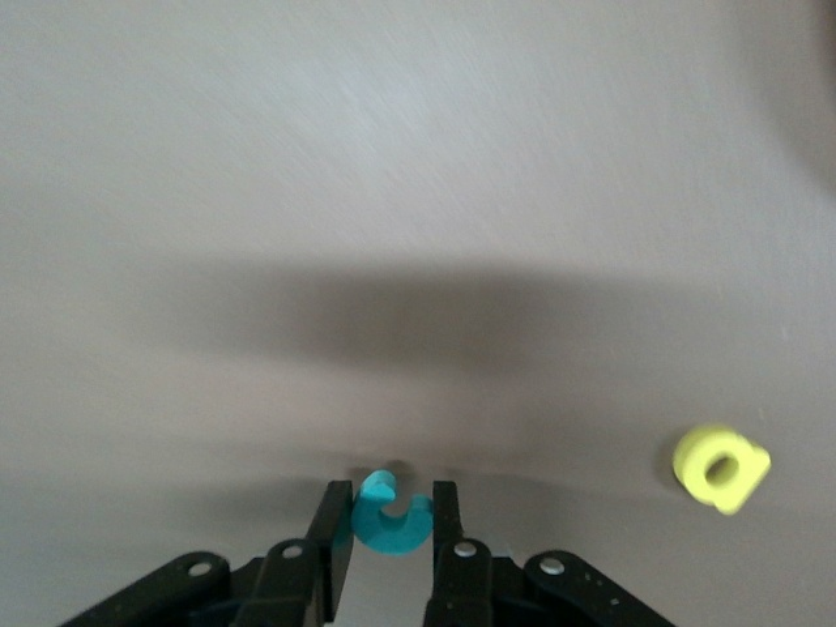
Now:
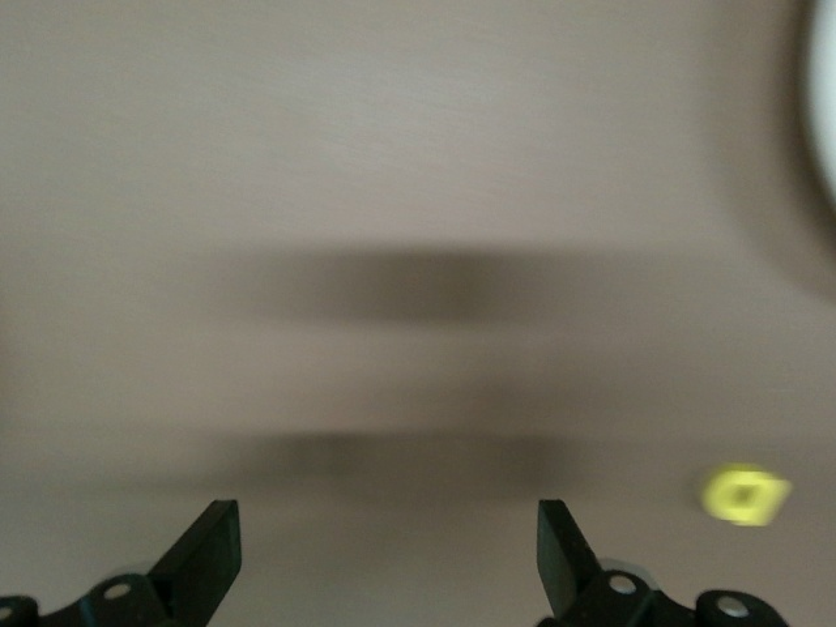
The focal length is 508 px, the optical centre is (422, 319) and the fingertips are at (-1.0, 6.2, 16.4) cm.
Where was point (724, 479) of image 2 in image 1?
[702, 445]
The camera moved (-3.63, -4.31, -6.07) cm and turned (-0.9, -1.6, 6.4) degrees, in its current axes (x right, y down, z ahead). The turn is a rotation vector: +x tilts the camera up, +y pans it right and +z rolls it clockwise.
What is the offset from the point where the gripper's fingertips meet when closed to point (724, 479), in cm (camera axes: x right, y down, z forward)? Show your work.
In image 1: (702, 445)
Lens distortion: small
Corrected for the turn = (702, 445) rotated by (0.9, 1.6, -6.4) degrees = (732, 405)
Shift in y = 405 - 479 = -74 px
Pixels from centre = 405 - 319 = 86 px
Depth = (focal length · move down - pixels from centre · move ahead) / shift = (508 · (-4.31) - 86 · (-6.07)) / (-74) = (-2189.48 - (-522.02)) / (-74) = -1667.46 / (-74) = 22.5 cm
Right of the camera ≈ 13.5 cm
Down from the camera ≈ 7.2 cm
From the fingertips = (right, down, depth) - fingertips = (13.5, 7.2, 22.5) - (-1.0, 6.2, 16.4) = (14.5, 1.0, 6.1) cm
Would the fingertips close on that exact spot? no
